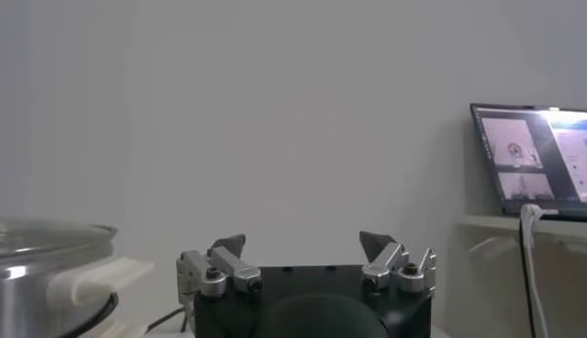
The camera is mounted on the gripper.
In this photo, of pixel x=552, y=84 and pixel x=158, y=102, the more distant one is pixel x=552, y=84.
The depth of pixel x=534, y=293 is 0.44 metres.
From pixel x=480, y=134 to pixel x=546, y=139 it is 0.16 metres.
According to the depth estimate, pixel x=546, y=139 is 0.65 metres from the camera.
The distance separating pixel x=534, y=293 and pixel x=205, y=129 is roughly 0.61 metres.
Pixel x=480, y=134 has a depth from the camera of 0.63 metres.
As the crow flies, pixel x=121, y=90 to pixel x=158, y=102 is 0.07 metres.
